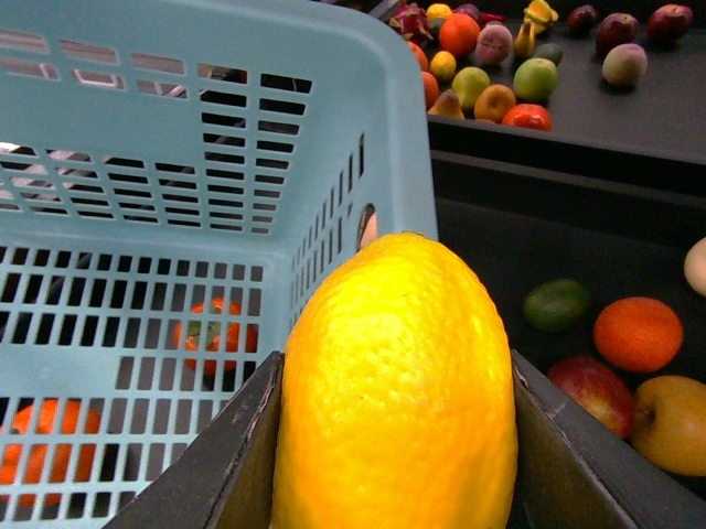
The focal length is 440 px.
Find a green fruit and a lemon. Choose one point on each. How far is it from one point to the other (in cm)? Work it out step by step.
Green fruit: at (557, 303), depth ≈ 48.3 cm
Lemon: at (397, 409), depth ≈ 7.3 cm
Difference across the image ≈ 21.9 cm
Depth difference = 48.3 - 7.3 = 41.0 cm
Total distance = √(difference across the image² + depth difference²) = √(21.9² + 41.0²) = 46.5 cm
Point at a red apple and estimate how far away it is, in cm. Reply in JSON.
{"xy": [590, 390], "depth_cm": 39.1}
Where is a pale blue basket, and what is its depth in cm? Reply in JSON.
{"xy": [332, 89], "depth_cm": 21.3}
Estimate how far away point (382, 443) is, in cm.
7.2
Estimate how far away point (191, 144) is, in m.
0.241
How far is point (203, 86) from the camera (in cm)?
20.9
